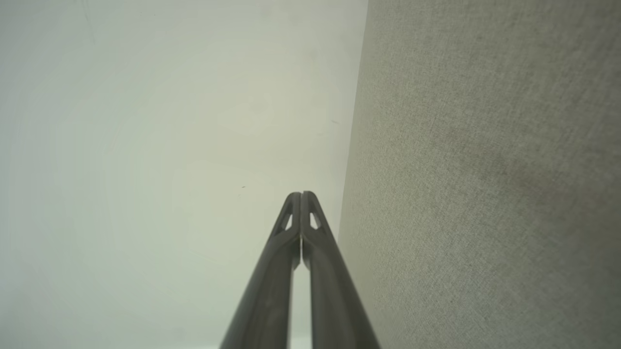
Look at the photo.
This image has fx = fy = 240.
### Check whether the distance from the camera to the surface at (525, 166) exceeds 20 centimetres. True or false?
False

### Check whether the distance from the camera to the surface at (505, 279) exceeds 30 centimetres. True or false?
False

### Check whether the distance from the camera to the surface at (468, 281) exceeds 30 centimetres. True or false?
False

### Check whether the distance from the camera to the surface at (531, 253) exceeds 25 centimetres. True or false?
False

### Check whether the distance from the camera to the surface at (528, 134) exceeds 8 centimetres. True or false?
True

